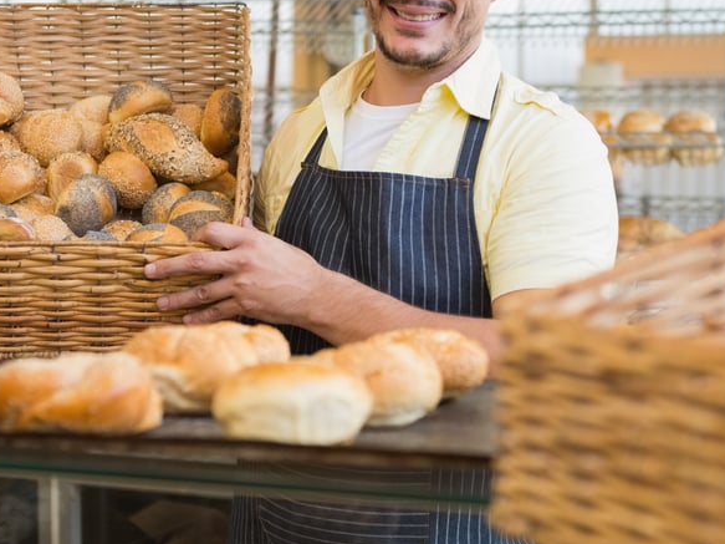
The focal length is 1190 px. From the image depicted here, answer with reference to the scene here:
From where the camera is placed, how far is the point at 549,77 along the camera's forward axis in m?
9.57

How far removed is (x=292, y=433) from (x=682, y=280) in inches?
11.4

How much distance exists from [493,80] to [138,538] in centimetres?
130

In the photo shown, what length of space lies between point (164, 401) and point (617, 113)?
586cm

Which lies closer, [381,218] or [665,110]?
[381,218]

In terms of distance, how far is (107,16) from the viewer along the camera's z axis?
185 cm

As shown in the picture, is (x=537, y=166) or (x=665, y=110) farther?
(x=665, y=110)

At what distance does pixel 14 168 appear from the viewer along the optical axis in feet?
5.49

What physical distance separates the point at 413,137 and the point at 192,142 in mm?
324

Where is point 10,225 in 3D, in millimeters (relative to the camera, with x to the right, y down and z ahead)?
(-431, -57, 1479)

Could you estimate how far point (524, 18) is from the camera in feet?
13.3

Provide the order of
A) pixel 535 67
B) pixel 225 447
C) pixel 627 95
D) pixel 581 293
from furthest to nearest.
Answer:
pixel 535 67 → pixel 627 95 → pixel 225 447 → pixel 581 293

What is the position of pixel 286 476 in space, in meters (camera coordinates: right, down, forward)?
(-0.05, 0.15, 0.86)

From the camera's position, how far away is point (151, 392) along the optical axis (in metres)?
0.89

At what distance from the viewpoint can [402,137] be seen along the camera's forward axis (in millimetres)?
1678

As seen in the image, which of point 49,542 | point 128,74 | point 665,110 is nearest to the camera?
point 128,74

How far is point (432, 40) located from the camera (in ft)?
5.40

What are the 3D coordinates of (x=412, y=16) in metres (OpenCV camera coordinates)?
(0.07, -0.36, 1.64)

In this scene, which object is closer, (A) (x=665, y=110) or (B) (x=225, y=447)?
(B) (x=225, y=447)

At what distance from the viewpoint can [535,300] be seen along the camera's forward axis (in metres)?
0.71

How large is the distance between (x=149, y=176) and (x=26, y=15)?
361 mm

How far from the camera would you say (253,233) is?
57.0 inches

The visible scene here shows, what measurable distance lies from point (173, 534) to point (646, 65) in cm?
748
